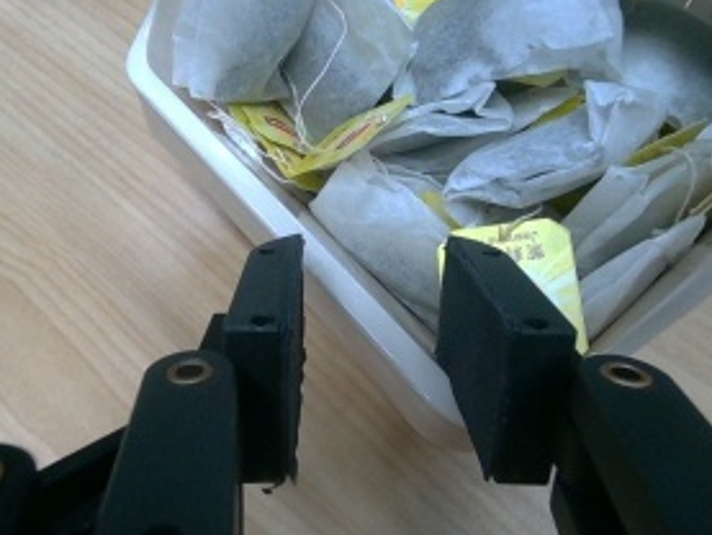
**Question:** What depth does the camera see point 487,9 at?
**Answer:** About 14.4 centimetres.

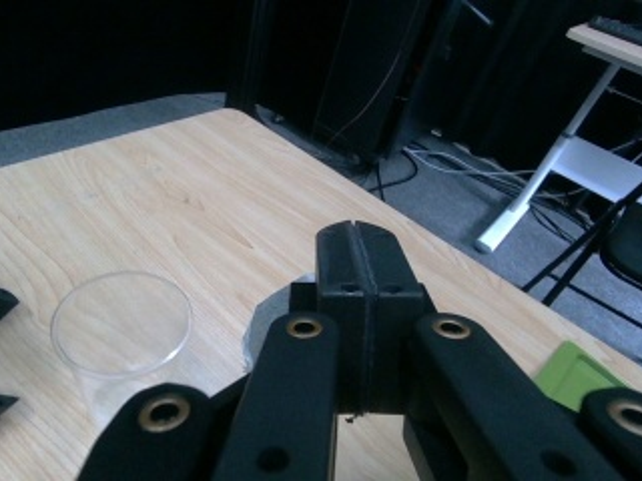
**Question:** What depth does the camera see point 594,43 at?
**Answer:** About 117.8 centimetres.

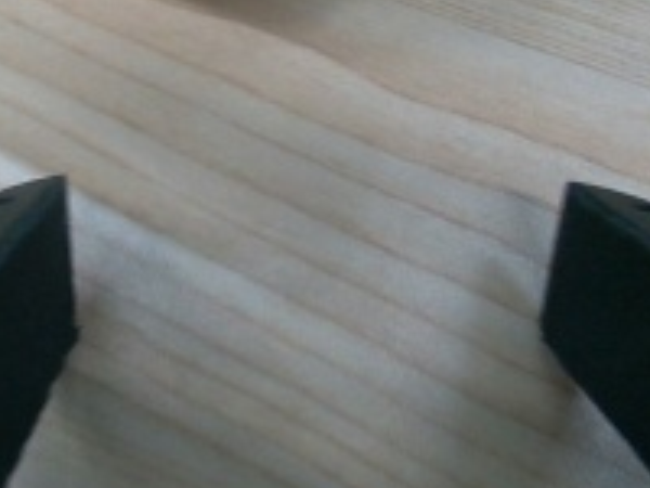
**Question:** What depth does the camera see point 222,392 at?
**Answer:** About 10.1 centimetres.

